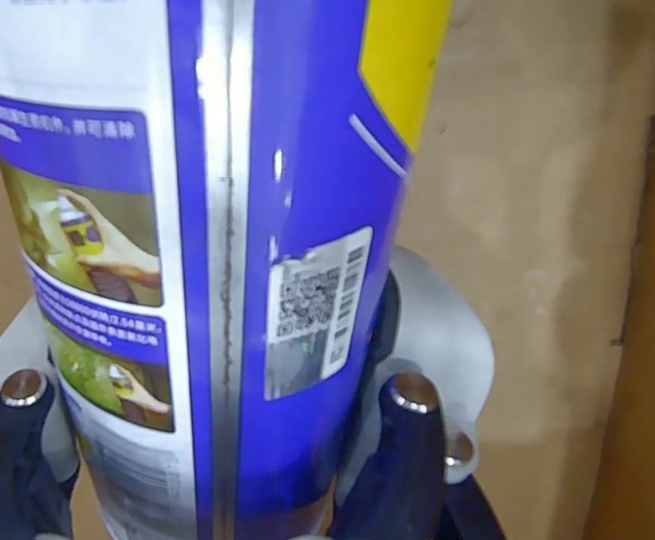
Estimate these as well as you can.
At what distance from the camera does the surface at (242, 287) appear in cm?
approx. 6.2 cm
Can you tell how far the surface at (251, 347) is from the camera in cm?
approx. 6.8 cm
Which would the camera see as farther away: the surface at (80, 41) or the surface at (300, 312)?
the surface at (300, 312)
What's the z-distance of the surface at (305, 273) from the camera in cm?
approx. 6.4 cm
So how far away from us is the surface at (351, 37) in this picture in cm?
approx. 5.0 cm
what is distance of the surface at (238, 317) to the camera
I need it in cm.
approx. 6.5 cm
